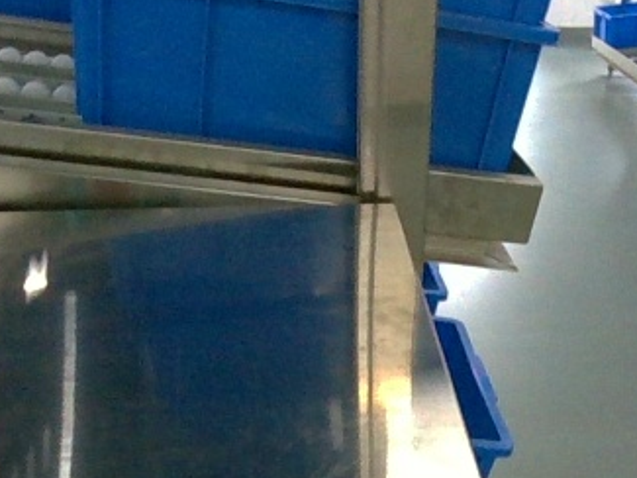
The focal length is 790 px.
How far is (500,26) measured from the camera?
30.87 inches

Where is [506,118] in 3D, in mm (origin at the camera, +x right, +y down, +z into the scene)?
(194, -123, 827)

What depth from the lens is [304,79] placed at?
0.815 metres

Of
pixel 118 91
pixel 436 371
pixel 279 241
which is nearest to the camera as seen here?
pixel 436 371

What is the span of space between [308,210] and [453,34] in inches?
8.86

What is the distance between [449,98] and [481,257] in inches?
6.98

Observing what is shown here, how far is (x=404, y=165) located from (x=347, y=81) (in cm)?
12.1

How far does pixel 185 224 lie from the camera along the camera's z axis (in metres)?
0.720

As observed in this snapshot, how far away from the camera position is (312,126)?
0.837m

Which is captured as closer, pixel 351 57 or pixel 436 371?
pixel 436 371

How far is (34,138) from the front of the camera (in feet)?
2.564

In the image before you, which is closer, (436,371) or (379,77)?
(436,371)

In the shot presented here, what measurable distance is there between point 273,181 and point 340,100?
0.358ft

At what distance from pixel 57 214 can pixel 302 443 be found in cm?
41.0

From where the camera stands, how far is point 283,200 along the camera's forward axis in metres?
0.776

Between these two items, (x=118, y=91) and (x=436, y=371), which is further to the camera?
(x=118, y=91)

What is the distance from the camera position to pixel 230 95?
0.824 metres

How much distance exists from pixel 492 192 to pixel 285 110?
0.760 feet

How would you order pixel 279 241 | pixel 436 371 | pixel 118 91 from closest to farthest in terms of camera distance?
1. pixel 436 371
2. pixel 279 241
3. pixel 118 91

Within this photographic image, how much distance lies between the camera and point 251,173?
80.1 cm

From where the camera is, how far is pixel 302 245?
0.681 meters

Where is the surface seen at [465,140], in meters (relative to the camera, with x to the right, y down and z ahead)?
(0.153, -0.102, 0.836)

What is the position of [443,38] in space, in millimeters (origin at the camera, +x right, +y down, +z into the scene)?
(121, -193, 787)
